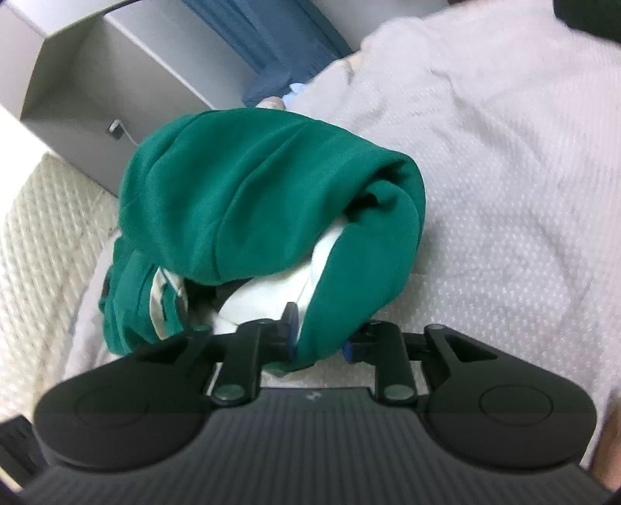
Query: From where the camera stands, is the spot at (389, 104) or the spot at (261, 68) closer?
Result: The spot at (389, 104) is closer to the camera.
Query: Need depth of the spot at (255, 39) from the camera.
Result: I'd estimate 155.6 centimetres.
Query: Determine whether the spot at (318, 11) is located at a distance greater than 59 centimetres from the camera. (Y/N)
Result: Y
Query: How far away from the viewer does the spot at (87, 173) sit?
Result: It's about 96.3 centimetres away.
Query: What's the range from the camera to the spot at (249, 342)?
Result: Around 7.8 centimetres.
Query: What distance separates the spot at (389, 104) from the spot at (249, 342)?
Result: They're about 27.4 centimetres apart.
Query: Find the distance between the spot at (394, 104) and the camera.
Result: It's about 26.2 centimetres away.
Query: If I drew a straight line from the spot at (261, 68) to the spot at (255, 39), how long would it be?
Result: approx 22.0 centimetres
